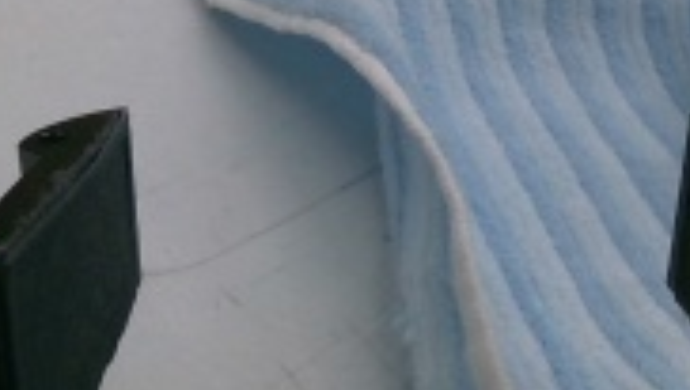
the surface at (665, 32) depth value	27 cm
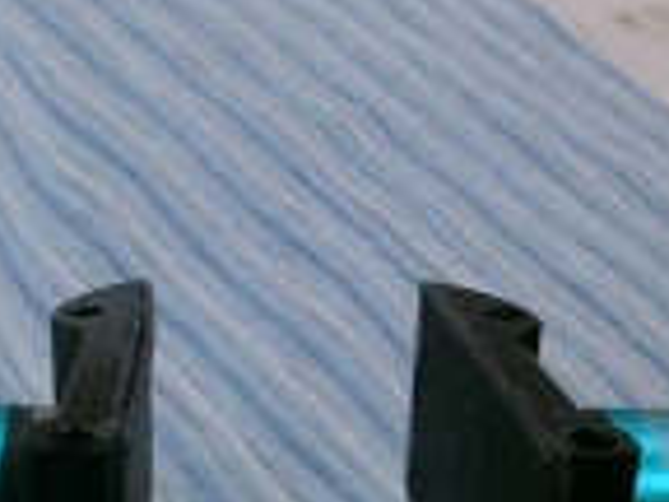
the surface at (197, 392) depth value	17 cm
